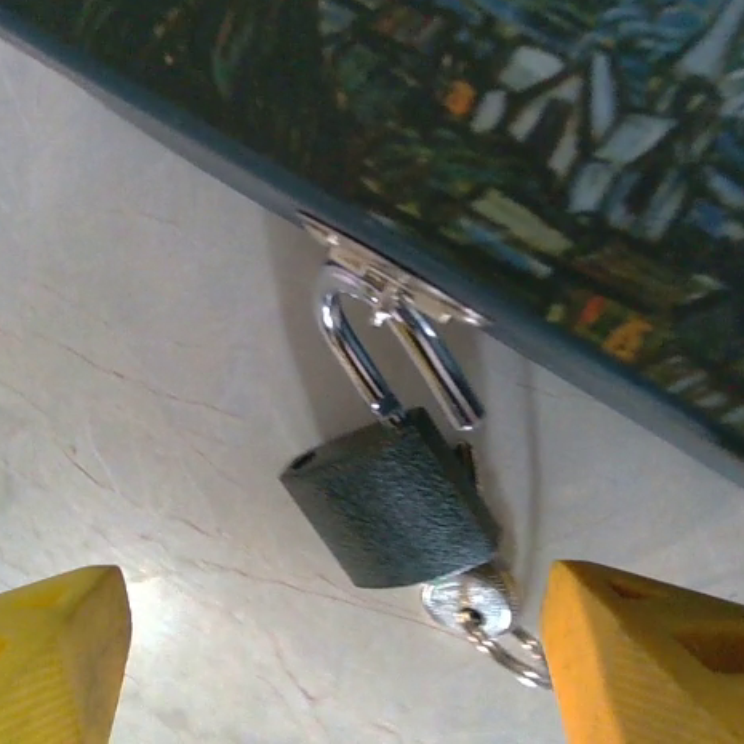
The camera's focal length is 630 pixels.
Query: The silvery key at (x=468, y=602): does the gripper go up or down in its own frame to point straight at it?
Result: down
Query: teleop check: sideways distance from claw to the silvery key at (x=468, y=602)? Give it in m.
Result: right: 0.026 meters
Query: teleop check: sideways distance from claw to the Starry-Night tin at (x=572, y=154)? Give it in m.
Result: right: 0.018 meters
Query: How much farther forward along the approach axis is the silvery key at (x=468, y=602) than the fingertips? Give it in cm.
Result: approximately 2.1 centimeters
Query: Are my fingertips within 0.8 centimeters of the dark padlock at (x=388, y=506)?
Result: no
